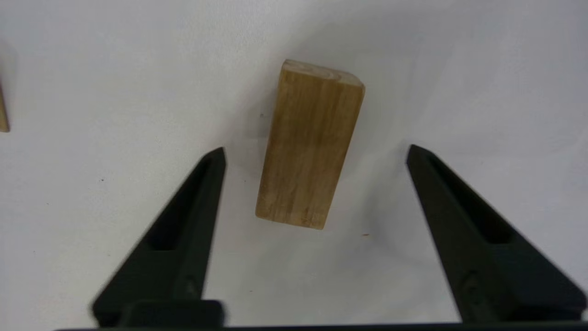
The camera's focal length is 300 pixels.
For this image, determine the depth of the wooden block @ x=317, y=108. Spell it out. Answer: Four inches.
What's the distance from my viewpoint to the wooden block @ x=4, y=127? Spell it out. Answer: Five inches.
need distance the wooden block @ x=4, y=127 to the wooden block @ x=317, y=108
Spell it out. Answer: Six inches.
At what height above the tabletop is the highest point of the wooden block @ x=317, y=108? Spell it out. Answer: One inch.
